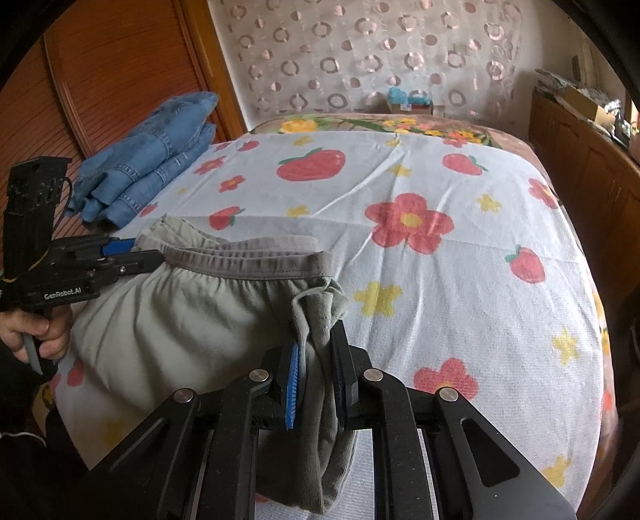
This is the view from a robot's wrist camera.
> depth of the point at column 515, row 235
0.14 metres
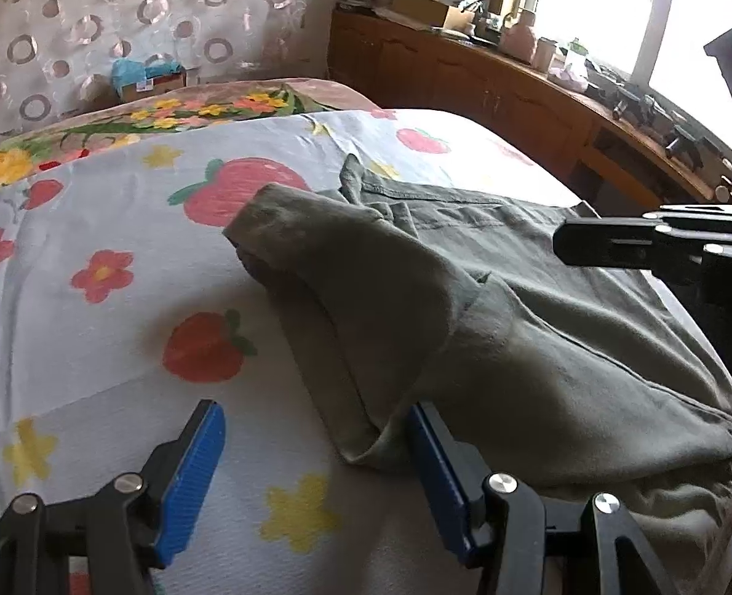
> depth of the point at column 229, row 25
1.41 metres
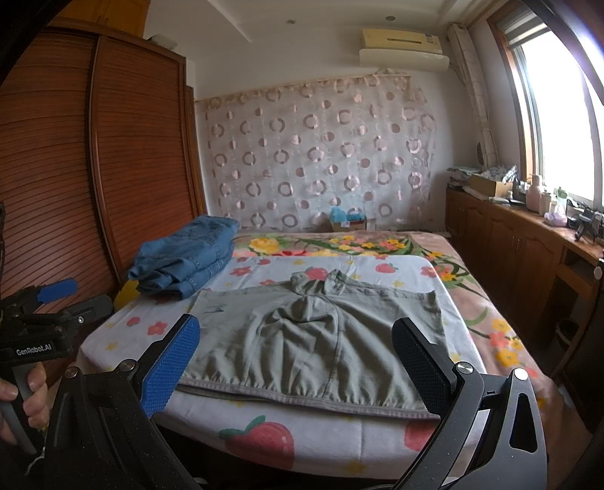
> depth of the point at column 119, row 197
0.80 metres
